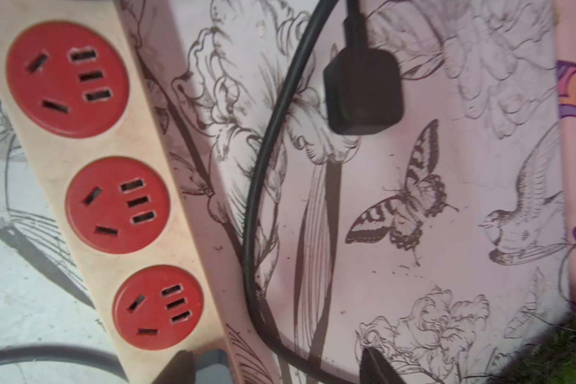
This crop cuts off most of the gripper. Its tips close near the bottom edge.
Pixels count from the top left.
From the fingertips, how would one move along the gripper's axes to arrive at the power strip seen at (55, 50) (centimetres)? 7.7 centimeters left, 8.9 centimeters up and 4.6 centimeters forward to get there.
